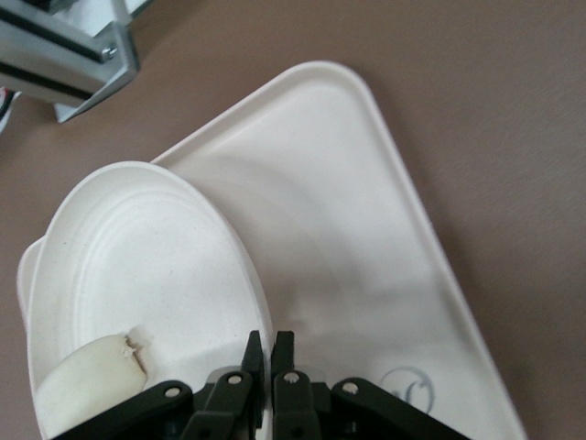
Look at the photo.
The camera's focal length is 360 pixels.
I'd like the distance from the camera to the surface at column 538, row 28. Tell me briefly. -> Its depth is about 15.0cm.
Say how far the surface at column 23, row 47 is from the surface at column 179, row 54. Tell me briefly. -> It's about 8.2cm.
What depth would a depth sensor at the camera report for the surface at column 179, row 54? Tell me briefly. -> Its depth is about 22.7cm.
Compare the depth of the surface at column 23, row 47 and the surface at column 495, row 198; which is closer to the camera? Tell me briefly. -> The surface at column 495, row 198 sits closer.
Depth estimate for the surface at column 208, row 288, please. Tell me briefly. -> It's about 19.4cm away.
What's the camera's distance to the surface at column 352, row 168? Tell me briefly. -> Somewhere near 17.8cm.
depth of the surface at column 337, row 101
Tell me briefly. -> Somewhere near 18.1cm.
